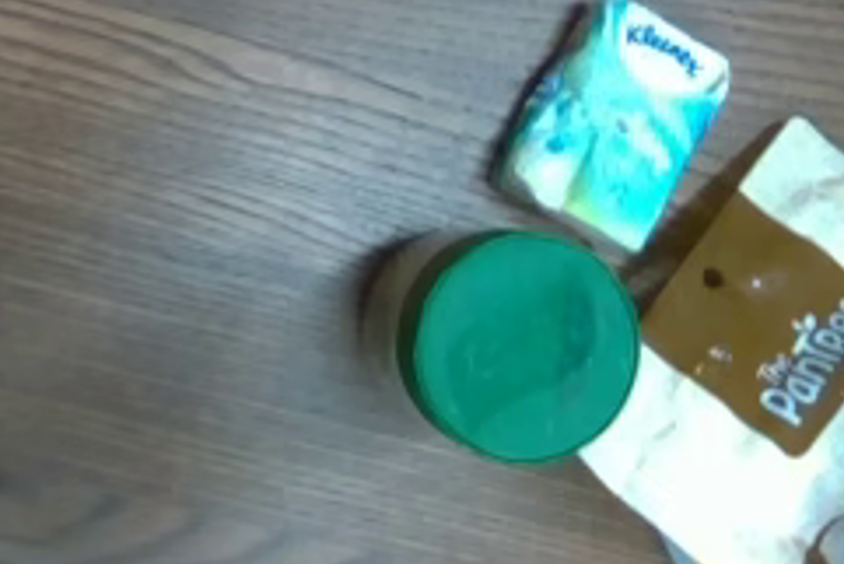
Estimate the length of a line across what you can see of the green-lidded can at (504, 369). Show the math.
Real span: about 6.3 cm
Edges: (504, 232), (504, 460)
Span in pixels = 460 - 232 = 228 px
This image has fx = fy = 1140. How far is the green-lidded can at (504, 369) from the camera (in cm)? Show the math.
Depth = focal length * real span / span in pixels = 1140 * 6.3 / 228 = 31.5 cm
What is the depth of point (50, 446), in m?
0.39
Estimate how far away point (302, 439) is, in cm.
39.5
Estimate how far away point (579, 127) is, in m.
0.37
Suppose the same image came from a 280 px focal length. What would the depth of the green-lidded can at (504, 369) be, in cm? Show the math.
Depth = focal length * real span / span in pixels = 280 * 6.3 / 228 = 7.7 cm
